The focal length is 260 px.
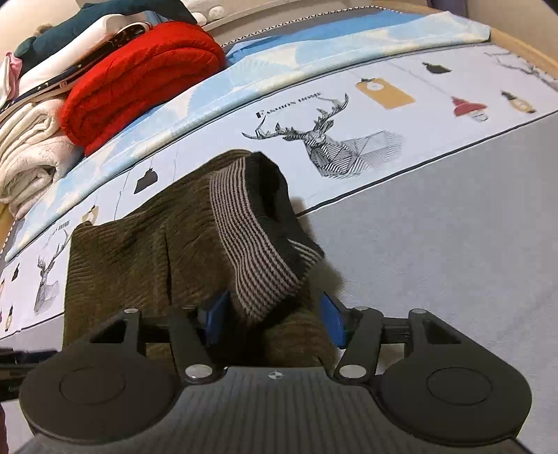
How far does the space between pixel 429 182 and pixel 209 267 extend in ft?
0.758

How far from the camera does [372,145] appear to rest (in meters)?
0.295

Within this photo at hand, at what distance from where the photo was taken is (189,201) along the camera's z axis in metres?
0.226

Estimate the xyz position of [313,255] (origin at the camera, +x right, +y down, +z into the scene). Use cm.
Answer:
(2.3, 1.2, 16.3)

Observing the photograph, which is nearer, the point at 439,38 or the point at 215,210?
the point at 215,210

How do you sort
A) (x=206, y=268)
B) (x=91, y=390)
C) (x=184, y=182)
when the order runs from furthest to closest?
(x=184, y=182), (x=206, y=268), (x=91, y=390)

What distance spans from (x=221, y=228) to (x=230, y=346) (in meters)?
0.084

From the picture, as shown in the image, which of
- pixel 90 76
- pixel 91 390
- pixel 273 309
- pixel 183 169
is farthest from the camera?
pixel 90 76

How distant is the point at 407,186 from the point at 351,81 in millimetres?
286

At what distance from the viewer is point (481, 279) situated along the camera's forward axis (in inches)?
6.58

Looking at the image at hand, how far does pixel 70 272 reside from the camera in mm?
261

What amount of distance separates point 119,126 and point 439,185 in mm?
852

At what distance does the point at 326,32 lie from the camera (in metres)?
0.664

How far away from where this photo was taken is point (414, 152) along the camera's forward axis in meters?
0.268

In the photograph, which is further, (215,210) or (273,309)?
(215,210)

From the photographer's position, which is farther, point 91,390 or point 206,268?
point 206,268

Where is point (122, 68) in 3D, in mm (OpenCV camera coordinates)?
(-424, -459, 518)

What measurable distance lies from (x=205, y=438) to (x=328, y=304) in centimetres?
8.3

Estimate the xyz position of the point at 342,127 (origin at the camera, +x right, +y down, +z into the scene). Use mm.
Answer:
(92, -150, 336)

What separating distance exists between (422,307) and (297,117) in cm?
32.9

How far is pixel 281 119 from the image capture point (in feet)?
1.295

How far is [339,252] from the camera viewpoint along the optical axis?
229 millimetres

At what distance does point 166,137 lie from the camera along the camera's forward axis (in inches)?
19.60
